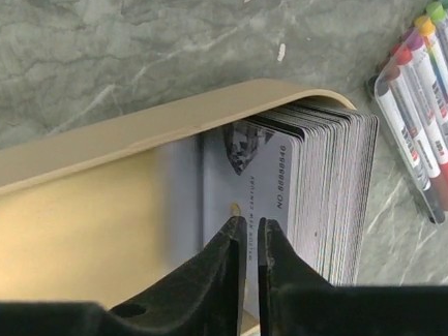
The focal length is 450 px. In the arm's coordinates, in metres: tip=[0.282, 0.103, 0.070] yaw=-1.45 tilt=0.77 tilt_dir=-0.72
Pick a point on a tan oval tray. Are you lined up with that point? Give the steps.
Tan oval tray: at (31, 222)
Spot straight below the gripper: (173, 173)
Offset right in the image ≈ -0.058 m
Offset up in the image ≈ -0.006 m
Image right, in the arm's axes = (cos(yaw), sin(yaw)) = (cos(-1.45), sin(-1.45)) = (0.121, -0.993)
Image up, in the arm's axes = (-sin(yaw), cos(yaw)) = (0.993, 0.121)
Move = offset right × image right + offset up × image up = -0.058 × (0.121, -0.993) + (-0.006) × (0.993, 0.121) = (-0.013, 0.057) m
Goal = tip + move = (0.282, 0.103) + (-0.013, 0.057) = (0.269, 0.160) m
Length of the move = √((-0.013)² + 0.057²) = 0.058 m
Lined up (within 0.02 m)? 0.058 ≥ 0.02, so no
